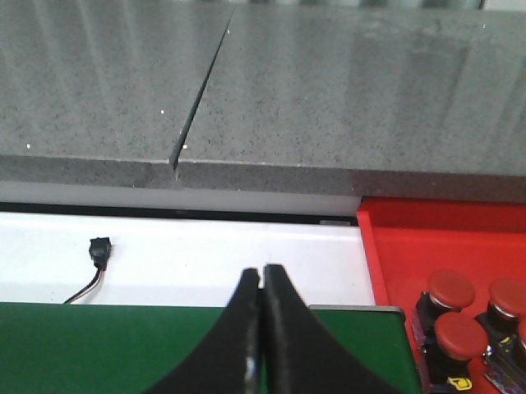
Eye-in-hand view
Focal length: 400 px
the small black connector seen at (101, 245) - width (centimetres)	2.3
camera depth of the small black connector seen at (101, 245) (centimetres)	45.4
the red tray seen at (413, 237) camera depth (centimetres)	48.4
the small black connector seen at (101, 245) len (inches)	1.3
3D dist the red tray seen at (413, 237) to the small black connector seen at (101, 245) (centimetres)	36.1
